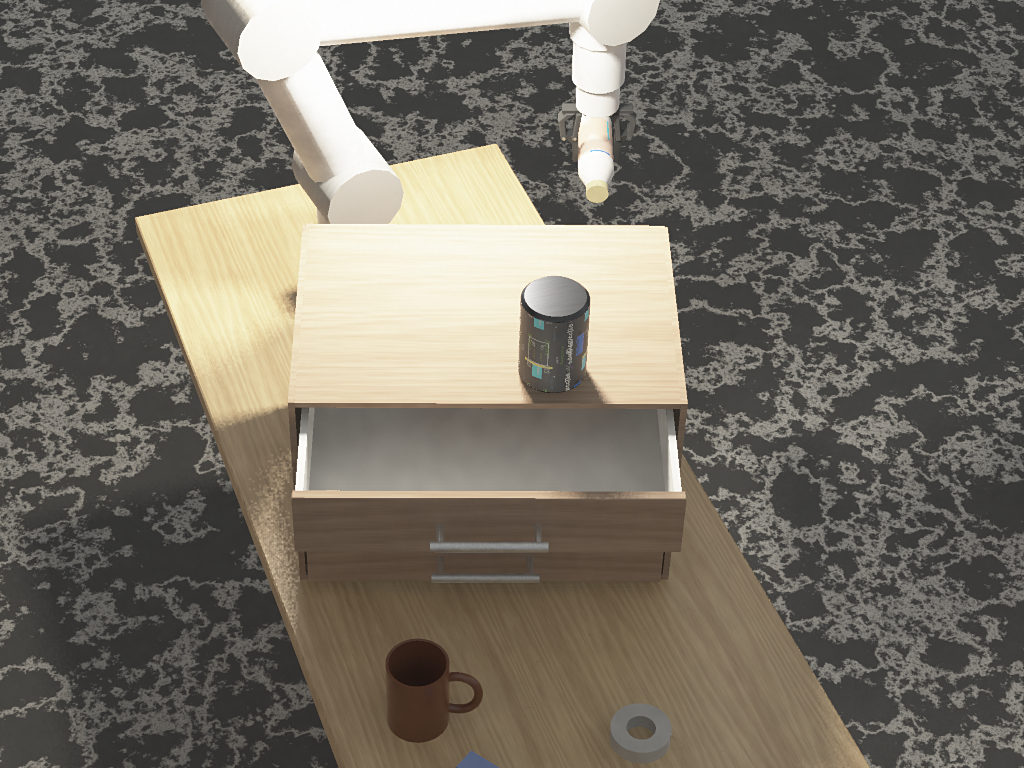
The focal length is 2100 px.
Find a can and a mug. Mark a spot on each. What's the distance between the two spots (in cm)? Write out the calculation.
Can: pixel (553, 334), depth ≈ 220.4 cm
Mug: pixel (422, 690), depth ≈ 221.5 cm
Offset in the image plane ≈ 39.9 cm
Depth offset = 221.5 - 220.4 = 1.1 cm
Distance = sqrt(offset in the image plane^2 + depth offset^2) = sqrt(39.9^2 + 1.1^2) = 39.9 cm
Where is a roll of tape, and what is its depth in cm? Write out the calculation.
Location: (637, 746)
Opposite edges: (610, 730), (670, 736)
Span in pixels = sqrt((670 - 610)^2 + (736 - 730)^2) = 60 px
Physical span ≈ 6.6 cm
Distance = focal length * physical span / span in pixels = 2100 * 6.6 / 60 = 231.0 cm
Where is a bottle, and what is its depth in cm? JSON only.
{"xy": [595, 156], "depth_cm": 284.3}
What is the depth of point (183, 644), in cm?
320.4
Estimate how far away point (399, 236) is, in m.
2.455
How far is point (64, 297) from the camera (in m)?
3.779
